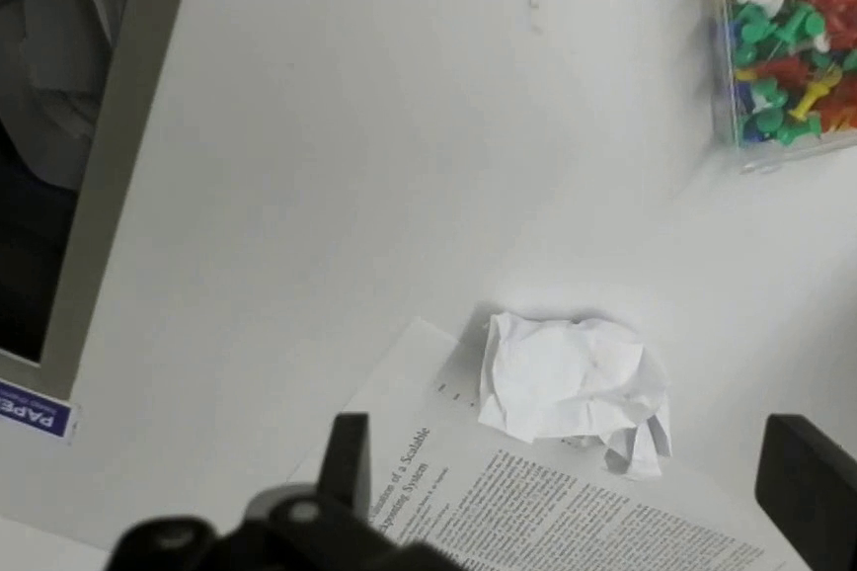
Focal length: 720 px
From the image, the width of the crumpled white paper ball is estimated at 99 mm.
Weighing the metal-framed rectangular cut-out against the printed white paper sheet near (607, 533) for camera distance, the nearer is the metal-framed rectangular cut-out.
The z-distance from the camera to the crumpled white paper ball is 357 mm.
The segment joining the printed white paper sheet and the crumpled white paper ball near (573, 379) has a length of 120 mm.
